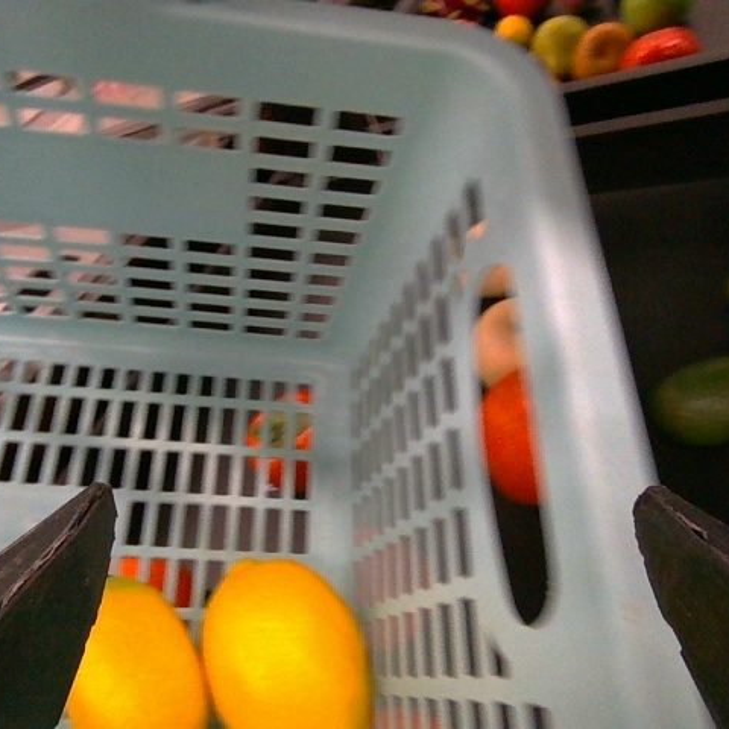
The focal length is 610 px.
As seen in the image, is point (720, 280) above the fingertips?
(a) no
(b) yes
b
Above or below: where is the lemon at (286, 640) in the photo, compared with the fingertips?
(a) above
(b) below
b
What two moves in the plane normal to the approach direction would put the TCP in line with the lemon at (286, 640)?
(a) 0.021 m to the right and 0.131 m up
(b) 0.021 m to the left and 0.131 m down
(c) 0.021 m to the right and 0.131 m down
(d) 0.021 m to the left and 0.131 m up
b
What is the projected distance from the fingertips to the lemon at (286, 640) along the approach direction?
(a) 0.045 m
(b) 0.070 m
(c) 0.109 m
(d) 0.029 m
b
